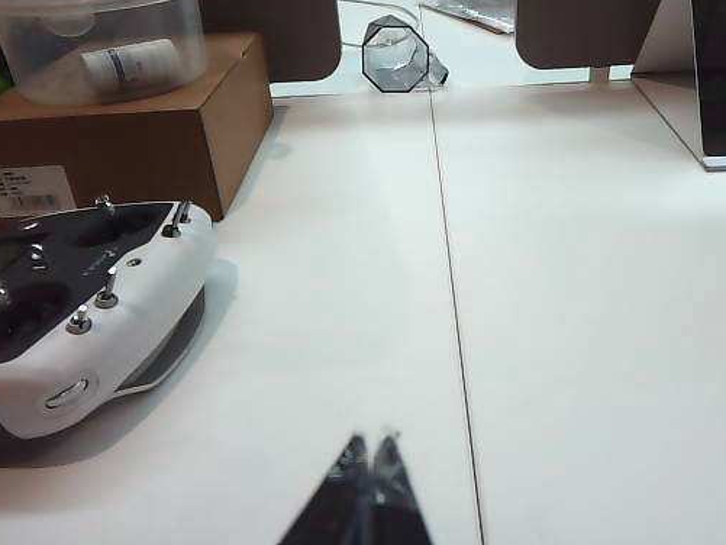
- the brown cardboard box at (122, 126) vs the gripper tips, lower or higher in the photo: higher
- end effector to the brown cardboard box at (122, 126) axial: 362 mm
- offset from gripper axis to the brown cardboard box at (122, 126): left 215 mm / down 100 mm
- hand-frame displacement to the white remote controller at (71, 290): left 174 mm / down 119 mm / forward 198 mm
